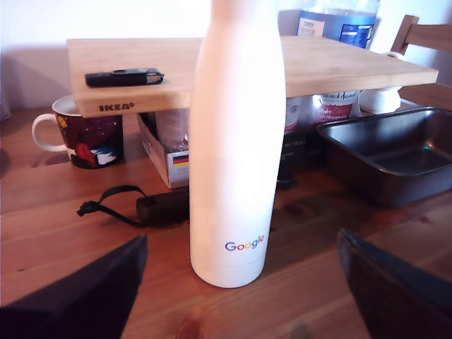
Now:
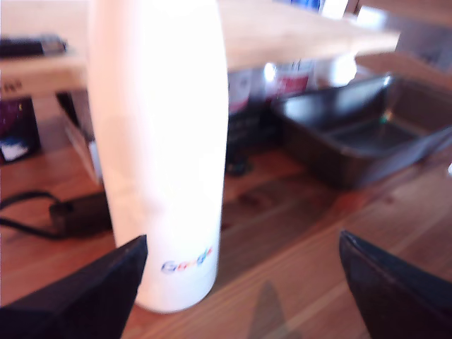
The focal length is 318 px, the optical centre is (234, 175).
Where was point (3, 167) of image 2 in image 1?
[96, 170]
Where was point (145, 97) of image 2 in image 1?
[231, 117]
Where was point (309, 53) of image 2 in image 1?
[353, 86]
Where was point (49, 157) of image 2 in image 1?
[129, 164]
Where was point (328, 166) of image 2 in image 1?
[366, 185]
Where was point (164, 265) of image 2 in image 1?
[226, 245]
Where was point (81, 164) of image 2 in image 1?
[155, 171]
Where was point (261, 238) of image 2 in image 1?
[303, 241]
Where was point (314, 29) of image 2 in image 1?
[359, 65]
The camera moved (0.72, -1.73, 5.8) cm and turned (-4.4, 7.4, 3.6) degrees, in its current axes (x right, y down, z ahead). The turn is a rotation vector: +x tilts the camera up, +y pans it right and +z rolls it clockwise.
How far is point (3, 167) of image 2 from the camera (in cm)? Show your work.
In image 1: (96, 170)
Lens distortion: small
With the camera's turn undone = (96, 170) rotated by (4.4, -7.4, -3.6) degrees = (43, 155)
Parallax in x = 43 - 3 = 40 px
Pixels from centre = 43 - 234 = -191 px
Depth = (focal length * move right - pixels from centre * move ahead) / parallax = (318 * 0.72 - (-191) * 5.8) / 40 = (228.96 - (-1107.8)) / 40 = 1336.76 / 40 = 33.4 cm
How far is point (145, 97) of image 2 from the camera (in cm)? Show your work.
In image 1: (231, 117)
Lens distortion: small
With the camera's turn undone = (231, 117) rotated by (4.4, -7.4, -3.6) degrees = (185, 92)
Parallax in x = 185 - 145 = 40 px
Pixels from centre = 185 - 234 = -49 px
Depth = (focal length * move right - pixels from centre * move ahead) / parallax = (318 * 0.72 - (-49) * 5.8) / 40 = (228.96 - (-284.2)) / 40 = 513.16 / 40 = 12.8 cm
